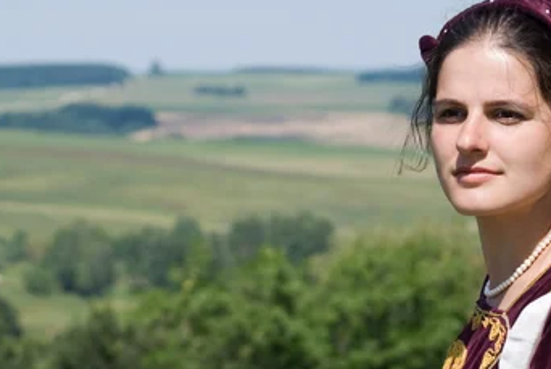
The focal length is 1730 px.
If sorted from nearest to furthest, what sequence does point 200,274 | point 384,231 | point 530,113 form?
point 530,113
point 200,274
point 384,231

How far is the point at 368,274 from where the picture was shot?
48.3 metres

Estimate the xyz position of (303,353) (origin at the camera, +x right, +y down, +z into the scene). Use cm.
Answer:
(76, 457, 4658)

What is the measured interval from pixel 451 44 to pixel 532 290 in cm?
63

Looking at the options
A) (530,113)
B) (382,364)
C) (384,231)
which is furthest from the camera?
(384,231)

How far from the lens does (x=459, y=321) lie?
45.6 meters

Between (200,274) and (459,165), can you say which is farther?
(200,274)

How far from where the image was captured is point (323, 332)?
45845 mm

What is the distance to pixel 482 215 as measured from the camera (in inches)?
161

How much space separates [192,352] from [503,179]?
159ft

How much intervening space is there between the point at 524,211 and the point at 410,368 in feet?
131

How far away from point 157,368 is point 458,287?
426 inches

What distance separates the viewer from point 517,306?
3972 millimetres

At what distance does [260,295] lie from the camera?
49.2m

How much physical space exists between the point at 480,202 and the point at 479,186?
4cm

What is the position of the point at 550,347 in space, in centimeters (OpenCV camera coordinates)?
(59, 35, 372)

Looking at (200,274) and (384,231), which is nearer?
(200,274)

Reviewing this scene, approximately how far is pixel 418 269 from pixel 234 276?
265 inches

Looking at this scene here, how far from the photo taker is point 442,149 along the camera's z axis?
4072mm

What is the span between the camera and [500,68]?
3.99 m

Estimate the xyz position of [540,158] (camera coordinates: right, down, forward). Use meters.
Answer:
(0.61, -0.06, 3.97)

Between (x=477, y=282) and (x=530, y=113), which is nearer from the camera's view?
(x=530, y=113)

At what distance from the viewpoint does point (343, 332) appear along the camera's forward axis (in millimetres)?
46622
